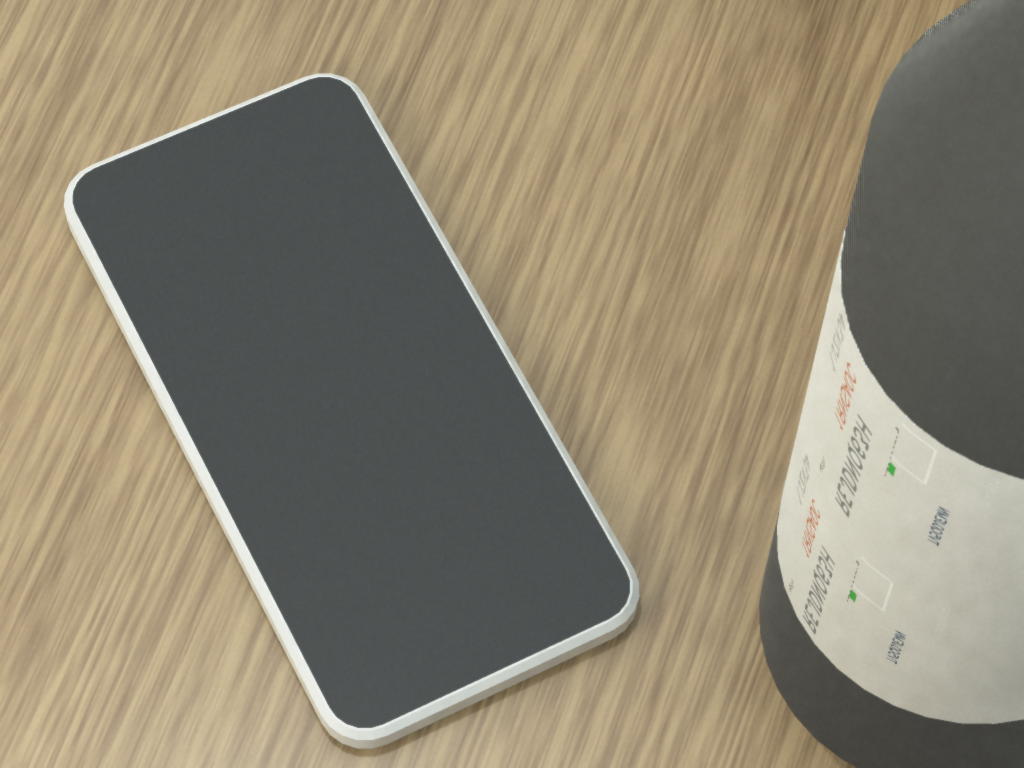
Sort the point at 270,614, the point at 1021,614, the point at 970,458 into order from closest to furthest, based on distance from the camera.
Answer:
the point at 970,458
the point at 1021,614
the point at 270,614

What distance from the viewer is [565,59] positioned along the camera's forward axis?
0.732 meters

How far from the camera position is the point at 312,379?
2.247ft

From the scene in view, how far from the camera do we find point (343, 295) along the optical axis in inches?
27.33

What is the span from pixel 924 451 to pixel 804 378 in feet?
0.550

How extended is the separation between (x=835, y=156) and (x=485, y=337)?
0.095m

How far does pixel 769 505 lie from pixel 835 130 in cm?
9.6

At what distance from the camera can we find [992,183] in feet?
1.563

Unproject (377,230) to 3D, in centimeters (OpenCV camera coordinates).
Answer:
(-3.0, -3.4, 70.2)

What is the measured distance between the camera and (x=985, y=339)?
0.490 m

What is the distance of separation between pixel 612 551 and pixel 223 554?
0.083 meters

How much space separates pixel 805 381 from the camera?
0.696 metres

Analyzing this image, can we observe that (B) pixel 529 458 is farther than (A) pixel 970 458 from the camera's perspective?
Yes

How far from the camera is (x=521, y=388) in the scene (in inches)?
26.96

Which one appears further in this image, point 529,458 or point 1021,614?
point 529,458

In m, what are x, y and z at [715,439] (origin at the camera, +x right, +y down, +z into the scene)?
(0.044, 0.012, 0.690)

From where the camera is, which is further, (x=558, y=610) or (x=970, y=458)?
(x=558, y=610)

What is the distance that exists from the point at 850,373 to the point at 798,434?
6.2 cm

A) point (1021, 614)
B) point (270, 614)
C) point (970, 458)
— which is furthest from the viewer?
point (270, 614)

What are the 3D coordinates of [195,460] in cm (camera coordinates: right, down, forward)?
(-6.7, 1.6, 67.7)

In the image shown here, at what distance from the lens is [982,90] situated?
0.476 m

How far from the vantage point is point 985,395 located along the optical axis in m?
0.502

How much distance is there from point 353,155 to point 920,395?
22.5cm
